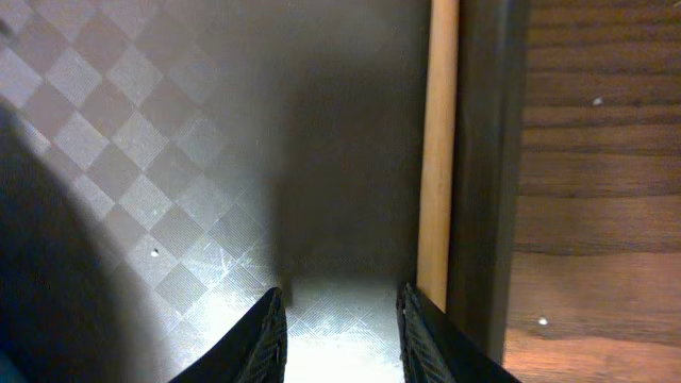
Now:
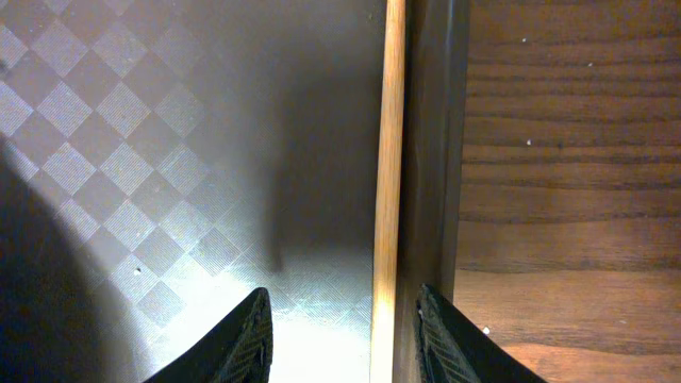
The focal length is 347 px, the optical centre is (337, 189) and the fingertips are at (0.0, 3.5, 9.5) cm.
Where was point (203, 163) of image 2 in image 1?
[221, 133]
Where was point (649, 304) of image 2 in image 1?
out of view
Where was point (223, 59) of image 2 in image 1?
[243, 14]
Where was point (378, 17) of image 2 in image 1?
out of view
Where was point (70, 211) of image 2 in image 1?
[84, 187]
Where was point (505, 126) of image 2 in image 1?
[570, 82]
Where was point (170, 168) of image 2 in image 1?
[186, 139]
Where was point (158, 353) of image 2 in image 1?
[178, 341]
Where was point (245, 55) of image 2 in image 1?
[265, 9]
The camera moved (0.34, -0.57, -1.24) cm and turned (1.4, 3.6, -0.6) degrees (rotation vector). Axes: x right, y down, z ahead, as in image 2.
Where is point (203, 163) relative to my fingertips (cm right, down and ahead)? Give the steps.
Match in image 1: (221, 133)
Lens distortion: small
Without the rotation = (221, 133) rotated by (-1.4, -3.6, 0.6) degrees = (197, 139)
Shift in y = 139 - 163 = -24 px
Pixels from centre = 139 - 189 = -50 px
Depth = (focal length · move down - pixels from centre · move ahead) / shift = (347 · (-0.57) - (-50) · (-1.24)) / (-24) = (-197.79 - 62) / (-24) = -259.79 / (-24) = 10.8 cm
Right of the camera = (x - centre x) · depth / focal length = (203 - 337) · 10.8 / 347 = -4.2 cm
Down from the camera = (y - centre y) · depth / focal length = (163 - 189) · 10.8 / 347 = -0.8 cm
Offset = (right, down, depth) - fingertips = (-4.2, -0.8, 10.8) - (0.0, 3.5, 9.5) = (-4.2, -4.3, 1.3) cm
Between the fingers? no
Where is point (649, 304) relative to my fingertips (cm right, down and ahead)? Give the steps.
Match in image 1: out of view, so can't triangulate
Depth ≈ 11.7 cm
Right of the camera ≈ 10.7 cm
Down from the camera ≈ 3.9 cm
Offset = (right, down, depth) - fingertips = (10.7, 3.9, 11.7) - (0.0, 3.5, 9.5) = (10.7, 0.4, 2.2) cm
Between the fingers? no
